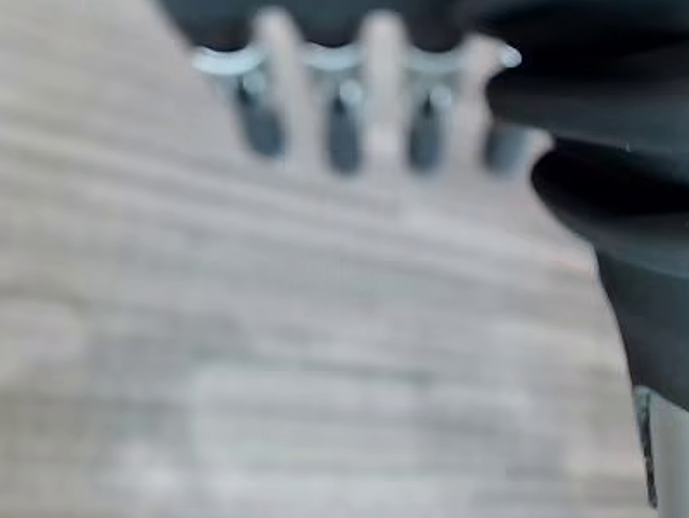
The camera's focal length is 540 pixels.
Depth-wise, of the spot at (114, 427) and the spot at (681, 128), the nearer is the spot at (681, 128).
The spot at (631, 216) lies at a distance from the spot at (472, 157) of about 536 millimetres.
Comparing the spot at (472, 157) and the spot at (104, 227), the smaller distance from the camera belongs to the spot at (104, 227).
Looking at the spot at (306, 341) and the spot at (631, 216), the one further back is the spot at (306, 341).
A string stretched from the spot at (104, 227) to the spot at (681, 128) would measure 414 millimetres.
The straight-line distance between the spot at (114, 427) and the spot at (670, 385) is 352 millimetres.
The distance from the camera to the spot at (670, 385) is 94 millimetres.
